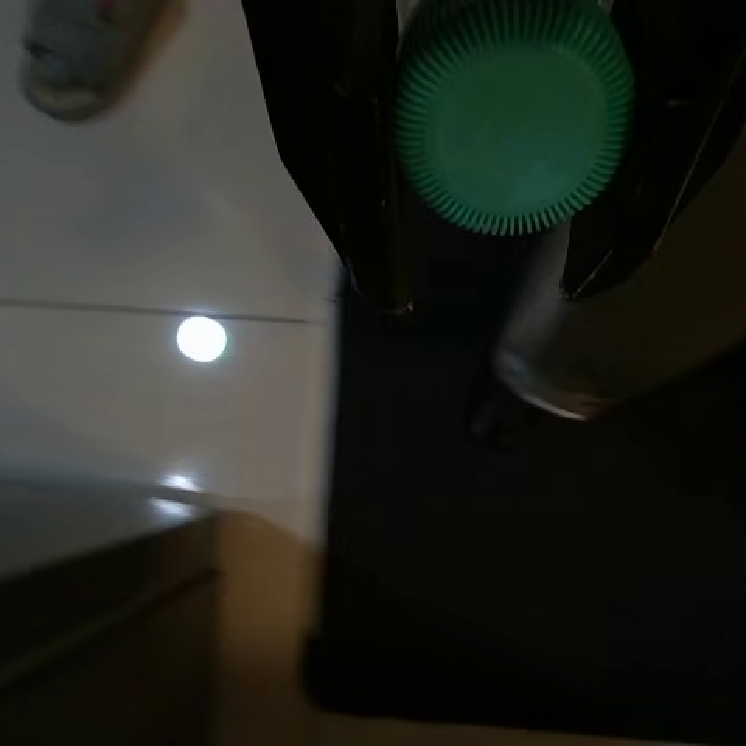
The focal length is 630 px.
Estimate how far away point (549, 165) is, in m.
0.080
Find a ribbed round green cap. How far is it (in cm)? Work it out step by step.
Location: (513, 117)
Endpoints: (395, 118), (630, 118)
Span in the image = 630 − 395 = 235 px
Actual span ≈ 2.8 cm
Distance = focal length × actual span ÷ span in the image = 630 × 2.8 ÷ 235 = 7.5 cm
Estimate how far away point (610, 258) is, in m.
0.090
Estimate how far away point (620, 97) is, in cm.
7.4
